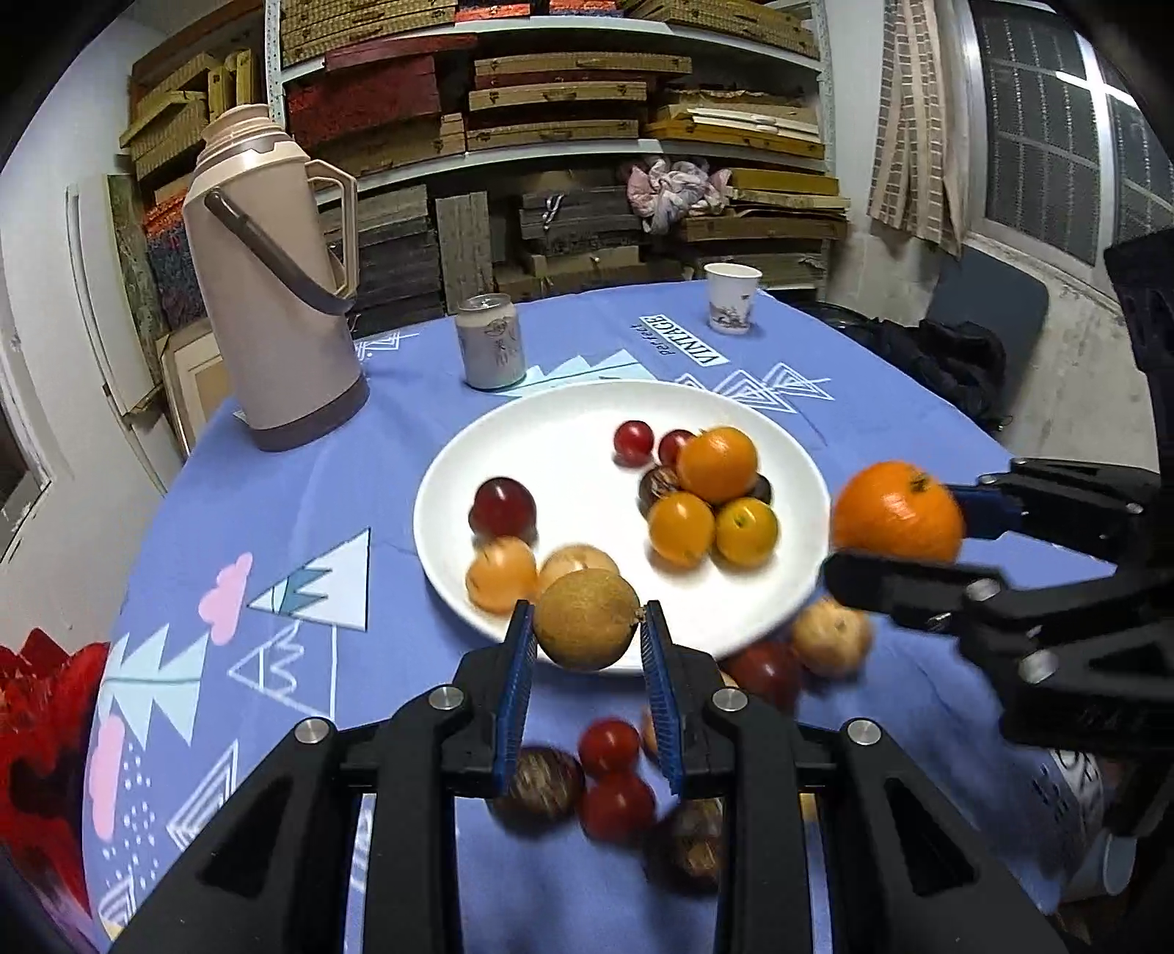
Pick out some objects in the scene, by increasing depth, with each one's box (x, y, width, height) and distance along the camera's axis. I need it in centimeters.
brown chestnut: [644, 798, 81, 97], 12.5 cm
red cherry tomato: [579, 773, 76, 72], 14.2 cm
brown chestnut: [488, 746, 98, 90], 15.4 cm
red cherry tomato: [578, 718, 62, 60], 16.6 cm
red cherry tomato: [723, 639, 78, 74], 17.5 cm
dark red grape: [469, 477, 67, 63], 25.2 cm
red cherry tomato: [657, 429, 38, 38], 30.3 cm
red cherry tomato: [613, 420, 42, 47], 31.7 cm
beige thermos flask: [183, 105, 185, 346], 32.3 cm
white plate: [414, 381, 416, 278], 35.2 cm
metal beverage can: [454, 294, 72, 96], 40.8 cm
white paper cup: [704, 263, 58, 72], 49.6 cm

